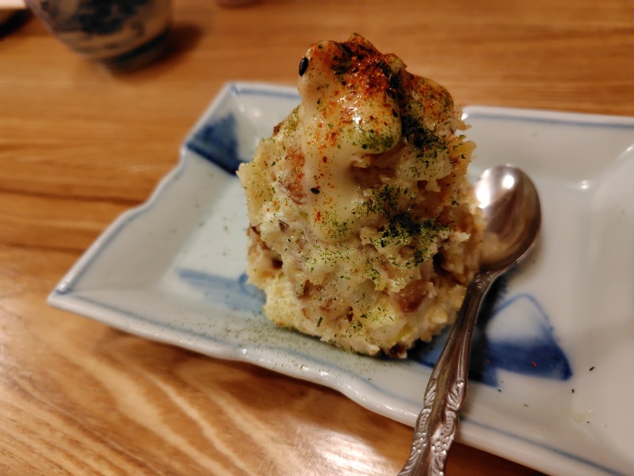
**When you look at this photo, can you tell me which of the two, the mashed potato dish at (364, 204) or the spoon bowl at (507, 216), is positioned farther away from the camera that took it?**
The spoon bowl.

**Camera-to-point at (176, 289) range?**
Around 0.197 metres.

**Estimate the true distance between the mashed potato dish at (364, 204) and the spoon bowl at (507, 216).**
Around 0.057 metres.

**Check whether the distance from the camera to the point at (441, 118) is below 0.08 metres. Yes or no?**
No.

